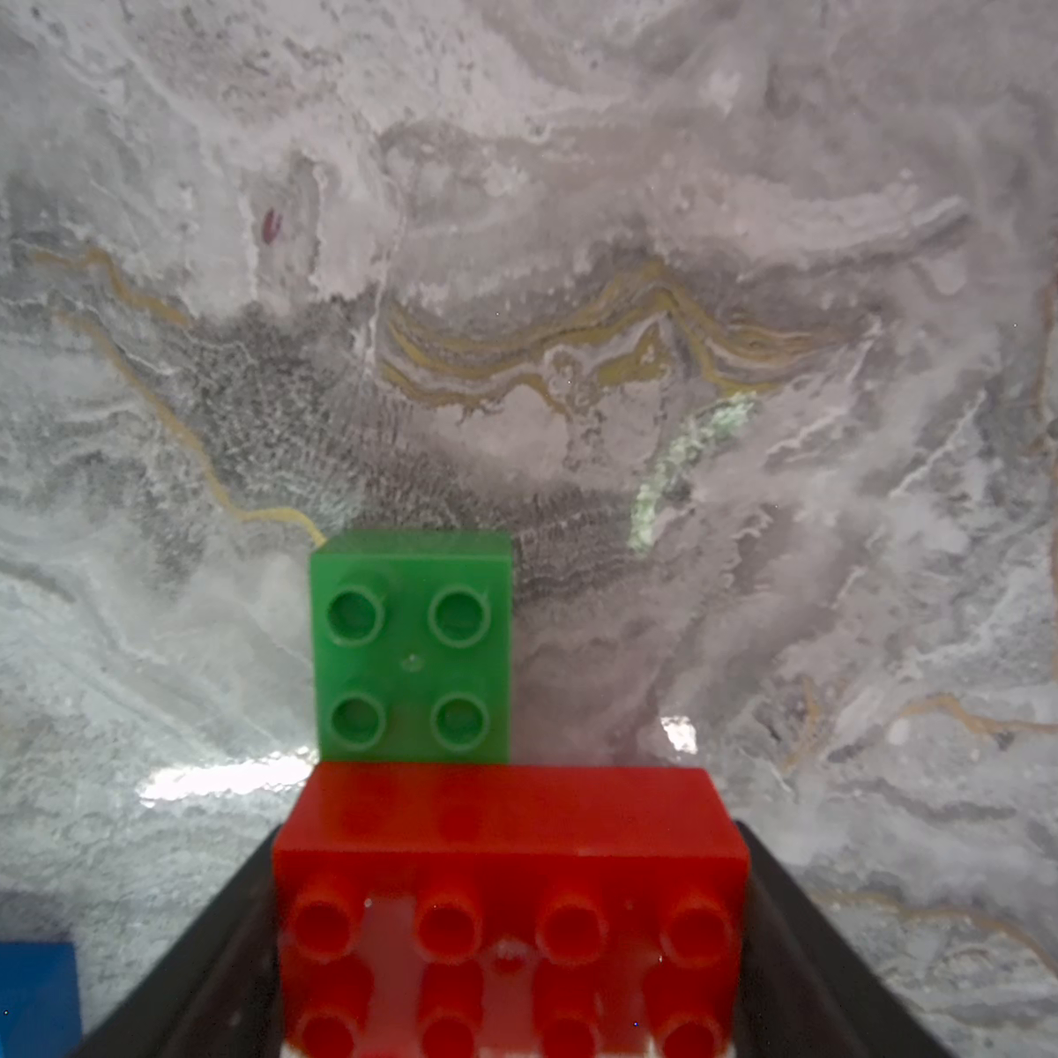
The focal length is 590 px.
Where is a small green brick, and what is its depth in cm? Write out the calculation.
Location: (410, 592)
Endpoints: (313, 645), (509, 648)
Size in pixels = sqrt((509 - 313)^2 + (648 - 645)^2) = 196 px
Real size ≈ 3.1 cm
Distance from the camera = focal length * real size / size in pixels = 590 * 3.1 / 196 = 9.3 cm
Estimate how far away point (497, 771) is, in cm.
9.3
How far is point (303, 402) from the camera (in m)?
0.107
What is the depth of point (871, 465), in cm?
10.9
